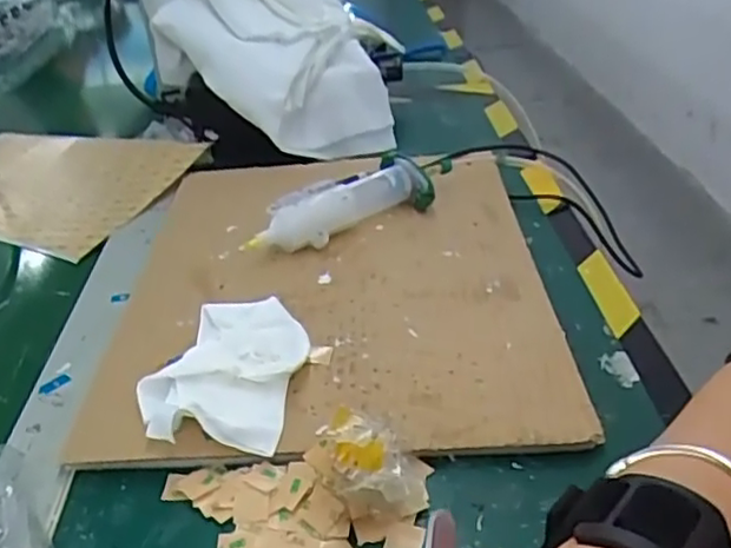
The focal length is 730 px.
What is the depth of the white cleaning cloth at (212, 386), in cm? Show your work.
Edge pixels: (137, 384), (288, 383)
Real size ≈ 7.9 cm
Size in pixels = √((288 - 137)² + (384 - 383)²) = 151 px
Depth = focal length · real size / size in pixels = 730 · 7.9 / 151 = 38.2 cm
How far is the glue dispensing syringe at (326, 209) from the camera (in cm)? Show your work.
Edge pixels: (242, 248), (430, 179)
Real size ≈ 13.6 cm
Size in pixels = √((430 - 242)² + (248 - 179)²) = 200 px
Depth = focal length · real size / size in pixels = 730 · 13.6 / 200 = 49.6 cm
